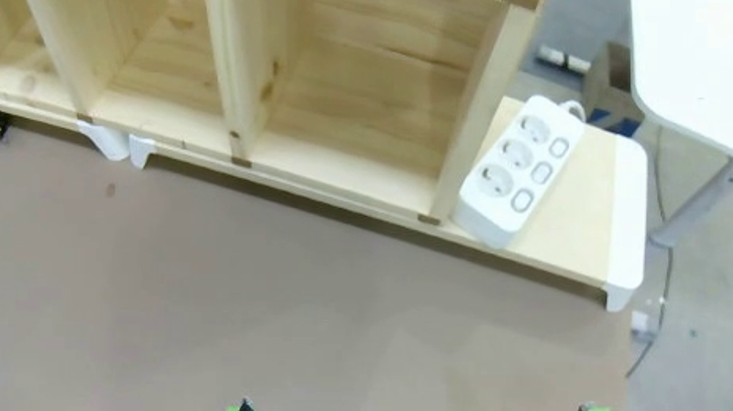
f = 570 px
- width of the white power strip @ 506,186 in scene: 70 millimeters
